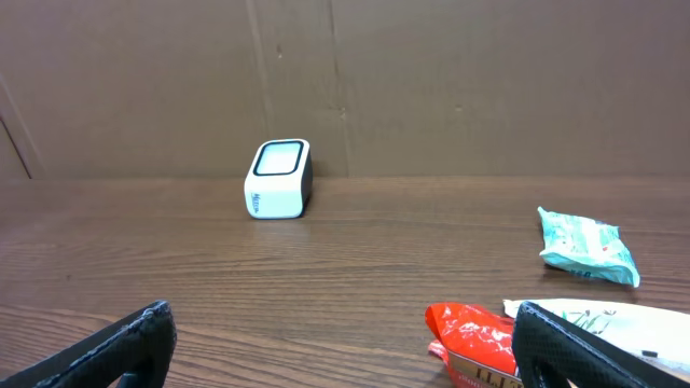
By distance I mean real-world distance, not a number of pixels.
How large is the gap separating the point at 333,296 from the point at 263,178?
236mm

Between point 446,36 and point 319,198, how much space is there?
319 millimetres

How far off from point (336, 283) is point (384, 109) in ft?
1.07

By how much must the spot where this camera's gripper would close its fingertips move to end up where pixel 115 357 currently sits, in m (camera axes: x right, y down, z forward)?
(-0.047, -0.001, -0.023)

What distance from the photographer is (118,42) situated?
662mm

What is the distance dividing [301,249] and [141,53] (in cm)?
51.2

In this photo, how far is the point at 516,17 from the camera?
1.608 feet

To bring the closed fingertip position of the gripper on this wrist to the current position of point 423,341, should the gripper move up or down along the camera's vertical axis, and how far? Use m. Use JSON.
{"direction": "down", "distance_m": 0.096}

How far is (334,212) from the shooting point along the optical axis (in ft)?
1.76

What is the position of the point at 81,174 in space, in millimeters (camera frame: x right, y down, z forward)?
(-630, -44, 838)

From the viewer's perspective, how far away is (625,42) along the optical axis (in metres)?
0.47

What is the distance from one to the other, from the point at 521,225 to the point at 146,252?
0.51 metres

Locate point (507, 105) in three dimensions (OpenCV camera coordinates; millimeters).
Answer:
(258, -136, 542)

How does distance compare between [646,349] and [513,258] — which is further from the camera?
[513,258]

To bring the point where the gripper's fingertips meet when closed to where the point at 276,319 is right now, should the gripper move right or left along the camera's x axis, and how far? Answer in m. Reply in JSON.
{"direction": "left", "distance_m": 0.065}

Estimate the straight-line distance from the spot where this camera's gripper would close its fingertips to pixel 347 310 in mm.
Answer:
267

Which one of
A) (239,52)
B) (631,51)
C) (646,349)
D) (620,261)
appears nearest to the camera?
(646,349)

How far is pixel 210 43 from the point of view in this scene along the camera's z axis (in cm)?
61.7

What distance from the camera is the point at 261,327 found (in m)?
0.34

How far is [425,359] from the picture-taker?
0.951 ft

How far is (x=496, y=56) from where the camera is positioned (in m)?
0.52

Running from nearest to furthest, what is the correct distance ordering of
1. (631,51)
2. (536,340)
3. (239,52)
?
(536,340) < (631,51) < (239,52)

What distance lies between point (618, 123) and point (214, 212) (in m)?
0.64

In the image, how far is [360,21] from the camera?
542 millimetres

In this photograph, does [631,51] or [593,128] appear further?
[593,128]

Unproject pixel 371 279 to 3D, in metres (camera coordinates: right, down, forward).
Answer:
(0.033, 0.097, 0.389)

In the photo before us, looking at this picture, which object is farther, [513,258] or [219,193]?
[219,193]
